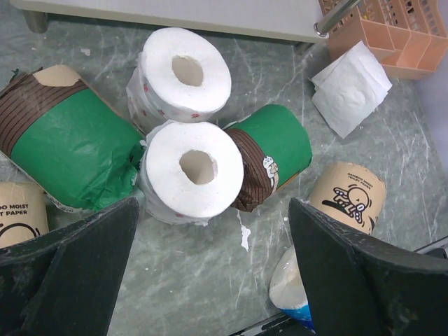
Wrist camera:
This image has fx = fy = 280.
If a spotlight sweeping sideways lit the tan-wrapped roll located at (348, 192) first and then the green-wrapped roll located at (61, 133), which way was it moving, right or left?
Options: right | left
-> left
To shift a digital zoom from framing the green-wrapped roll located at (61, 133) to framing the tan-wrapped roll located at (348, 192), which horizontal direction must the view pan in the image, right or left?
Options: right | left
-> right
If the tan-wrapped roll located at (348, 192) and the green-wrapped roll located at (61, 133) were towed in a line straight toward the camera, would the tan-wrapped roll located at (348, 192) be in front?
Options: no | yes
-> no
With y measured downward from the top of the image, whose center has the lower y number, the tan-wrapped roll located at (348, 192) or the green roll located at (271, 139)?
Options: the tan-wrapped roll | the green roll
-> the green roll
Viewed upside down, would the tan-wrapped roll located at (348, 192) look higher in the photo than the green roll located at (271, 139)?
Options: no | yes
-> yes
